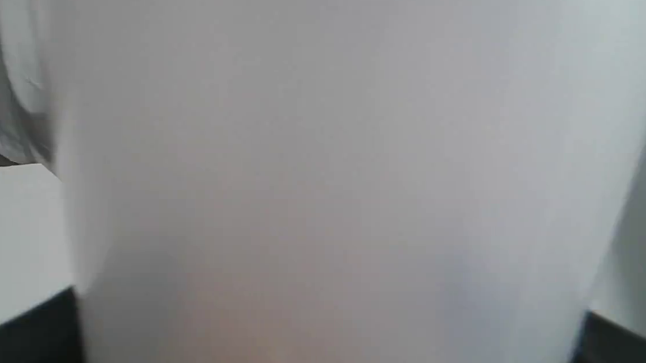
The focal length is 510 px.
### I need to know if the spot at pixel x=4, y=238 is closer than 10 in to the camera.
No

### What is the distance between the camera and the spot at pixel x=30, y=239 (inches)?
Approximately 29.3 in

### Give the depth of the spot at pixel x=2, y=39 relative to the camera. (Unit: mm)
Approximately 2312 mm

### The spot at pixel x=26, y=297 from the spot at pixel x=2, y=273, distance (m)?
Approximately 0.056 m

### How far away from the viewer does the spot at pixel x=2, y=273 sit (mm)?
Approximately 658 mm

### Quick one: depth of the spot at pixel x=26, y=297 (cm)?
Approximately 63.7 cm

